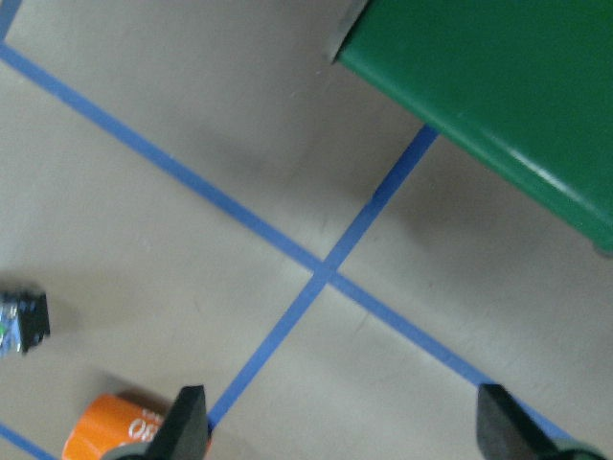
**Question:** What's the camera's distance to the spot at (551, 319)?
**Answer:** 27.2 cm

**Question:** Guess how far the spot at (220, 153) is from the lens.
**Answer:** 26.3 cm

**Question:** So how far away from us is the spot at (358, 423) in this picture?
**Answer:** 29.5 cm

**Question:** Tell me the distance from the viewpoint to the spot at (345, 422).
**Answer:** 29.6 cm

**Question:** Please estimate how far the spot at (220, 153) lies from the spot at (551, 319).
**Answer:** 22.5 cm

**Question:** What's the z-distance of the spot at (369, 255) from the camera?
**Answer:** 27.1 cm

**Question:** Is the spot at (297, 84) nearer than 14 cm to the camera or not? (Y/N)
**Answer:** N

